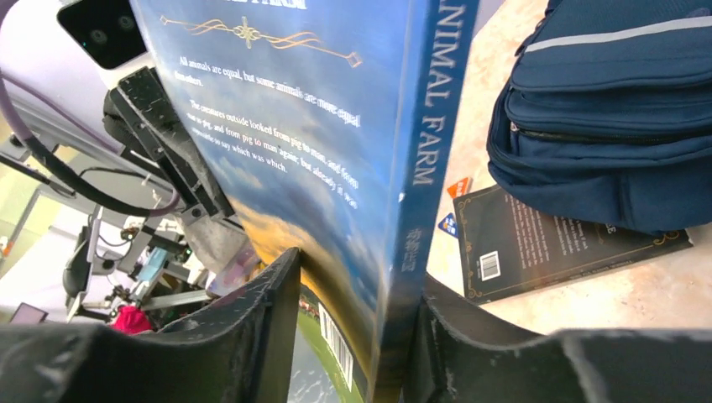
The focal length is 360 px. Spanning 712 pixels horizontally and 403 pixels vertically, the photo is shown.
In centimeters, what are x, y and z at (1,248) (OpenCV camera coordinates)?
(-241.8, 30.0, 244.5)

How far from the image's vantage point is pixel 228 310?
83mm

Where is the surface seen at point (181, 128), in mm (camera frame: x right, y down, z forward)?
(-98, -42, 203)

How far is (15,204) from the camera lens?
2462 millimetres

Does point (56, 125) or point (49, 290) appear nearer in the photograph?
point (56, 125)

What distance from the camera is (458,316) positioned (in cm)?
8.0

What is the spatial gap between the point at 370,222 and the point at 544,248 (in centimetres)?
33.9

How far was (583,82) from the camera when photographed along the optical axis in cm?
30.1

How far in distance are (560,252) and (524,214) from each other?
6.3 centimetres

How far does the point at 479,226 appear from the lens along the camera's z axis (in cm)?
44.3

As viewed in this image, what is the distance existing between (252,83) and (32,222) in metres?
3.30

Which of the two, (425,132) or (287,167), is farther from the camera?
(287,167)

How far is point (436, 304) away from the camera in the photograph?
0.287 feet

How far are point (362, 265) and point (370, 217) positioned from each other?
2.0cm

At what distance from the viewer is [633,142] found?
0.857ft

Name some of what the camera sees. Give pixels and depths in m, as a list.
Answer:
- bag (600,180): 0.285 m

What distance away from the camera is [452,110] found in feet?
0.20

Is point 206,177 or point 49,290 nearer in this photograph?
point 206,177
